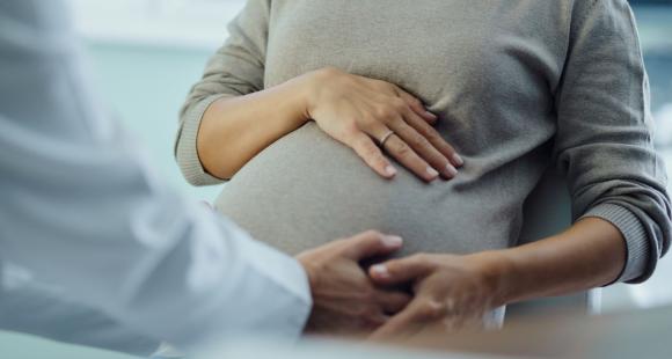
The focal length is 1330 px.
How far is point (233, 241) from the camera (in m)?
1.090
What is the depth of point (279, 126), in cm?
145.6
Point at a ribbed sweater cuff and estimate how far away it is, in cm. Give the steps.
Location: (190, 145)
Opposite edges: (192, 183), (198, 102)
Apparent size = sqrt((198 - 192)**2 + (183 - 102)**2) = 81 px
Actual size ~ 9.5 cm
Depth = focal length * actual size / apparent size = 1330 * 9.5 / 81 = 156.0 cm
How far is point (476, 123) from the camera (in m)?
1.403
